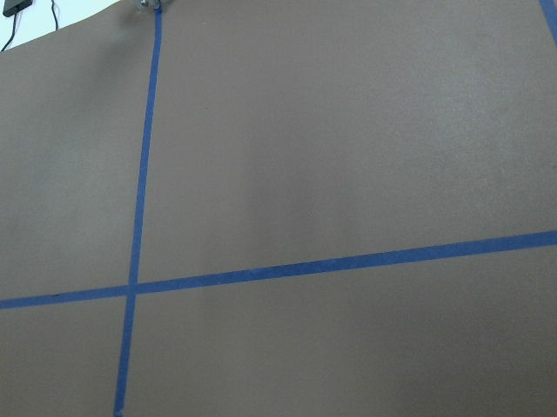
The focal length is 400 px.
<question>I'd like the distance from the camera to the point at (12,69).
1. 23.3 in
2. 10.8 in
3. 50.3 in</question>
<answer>1</answer>
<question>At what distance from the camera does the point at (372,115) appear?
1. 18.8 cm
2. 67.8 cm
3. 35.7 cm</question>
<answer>3</answer>
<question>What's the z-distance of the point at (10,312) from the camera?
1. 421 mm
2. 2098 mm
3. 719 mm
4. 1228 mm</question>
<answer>1</answer>
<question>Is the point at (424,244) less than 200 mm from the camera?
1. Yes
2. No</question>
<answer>2</answer>
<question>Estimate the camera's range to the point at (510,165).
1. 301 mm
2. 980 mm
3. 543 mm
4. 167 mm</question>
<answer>1</answer>
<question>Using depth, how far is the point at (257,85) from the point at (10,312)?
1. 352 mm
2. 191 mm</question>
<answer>1</answer>
